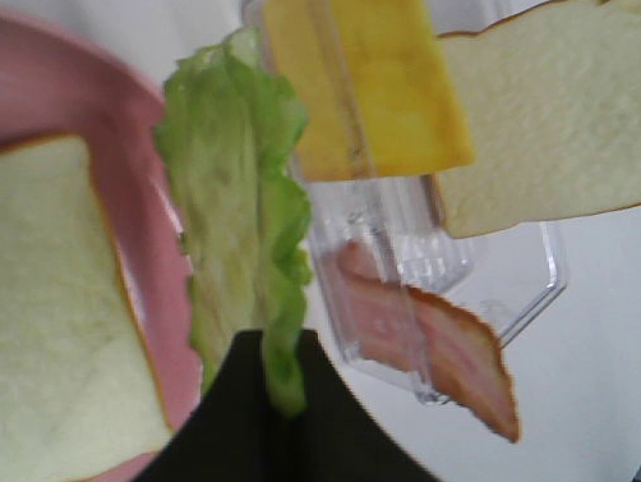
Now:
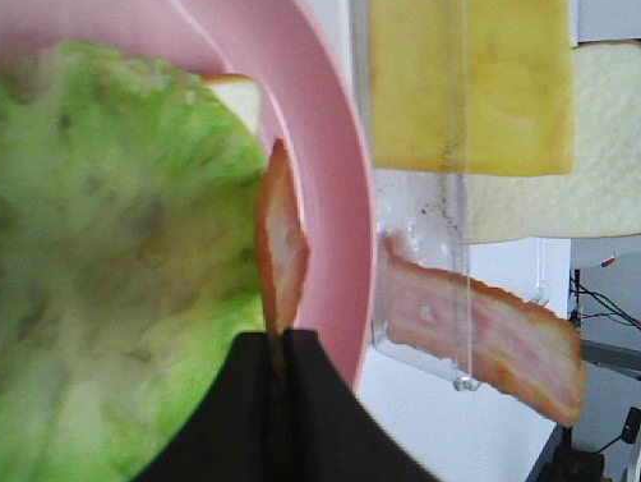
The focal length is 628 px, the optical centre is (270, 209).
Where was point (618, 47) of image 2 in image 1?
[569, 4]
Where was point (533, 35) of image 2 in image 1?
[393, 26]
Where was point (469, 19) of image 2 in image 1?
[335, 21]
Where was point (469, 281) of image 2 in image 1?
[406, 290]
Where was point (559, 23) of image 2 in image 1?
[414, 9]
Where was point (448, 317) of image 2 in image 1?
[399, 329]
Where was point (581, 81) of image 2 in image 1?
[536, 47]
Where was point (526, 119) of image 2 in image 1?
[412, 114]
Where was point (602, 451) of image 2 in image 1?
out of view
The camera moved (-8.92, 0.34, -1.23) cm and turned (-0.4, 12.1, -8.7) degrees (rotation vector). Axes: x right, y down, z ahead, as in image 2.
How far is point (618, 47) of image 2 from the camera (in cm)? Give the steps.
Same point in image 1: (569, 4)
Lens distortion: small
Without the rotation = (569, 4) rotated by (0.4, -12.1, 8.7) degrees = (445, 50)
Shift in x = 445 − 618 = -173 px
Pixels from centre = 445 − 270 = 175 px
Depth = (focal length × move right − pixels from centre × move ahead) ÷ shift = (628 × (-8.92) − 175 × (-1.23)) ÷ (-173) = (-5601.76 − (-215.25)) ÷ (-173) = -5386.51 ÷ (-173) = 31.1 cm
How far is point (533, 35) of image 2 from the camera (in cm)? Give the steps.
Same point in image 1: (393, 26)
Lens distortion: small
Without the rotation = (393, 26) rotated by (0.4, -12.1, 8.7) degrees = (285, 36)
Shift in x = 285 − 533 = -248 px
Pixels from centre = 285 − 270 = 15 px
Depth = (focal length × move right − pixels from centre × move ahead) ÷ shift = (628 × (-8.92) − 15 × (-1.23)) ÷ (-248) = (-5601.76 − (-18.45)) ÷ (-248) = -5583.31 ÷ (-248) = 22.5 cm
